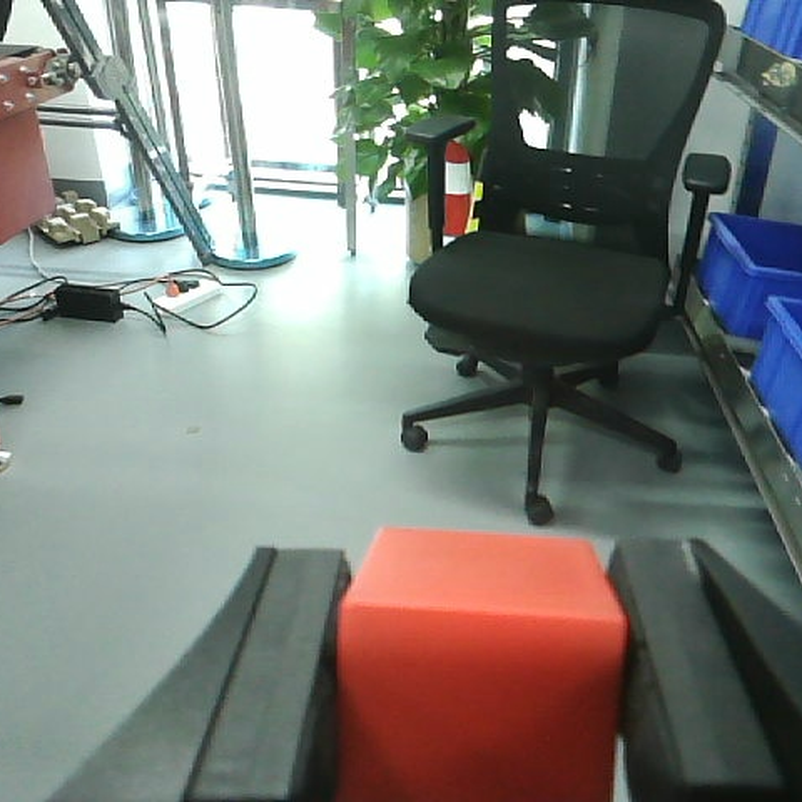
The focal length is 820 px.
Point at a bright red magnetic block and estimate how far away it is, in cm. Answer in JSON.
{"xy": [482, 647], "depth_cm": 8.9}
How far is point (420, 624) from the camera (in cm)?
8.9
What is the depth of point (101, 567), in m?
1.51
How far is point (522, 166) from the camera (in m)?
1.84
